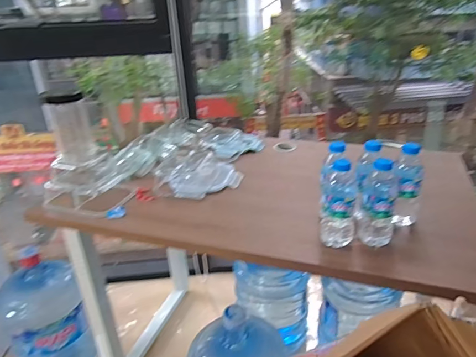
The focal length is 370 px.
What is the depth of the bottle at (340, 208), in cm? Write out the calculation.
Edge pixels: (341, 158), (336, 248)
True size: about 16.9 cm
Size in the image = sqrt((341 - 336)^2 + (248 - 158)^2) = 90 px
Depth = focal length * true size / size in the image = 370 * 16.9 / 90 = 69.5 cm
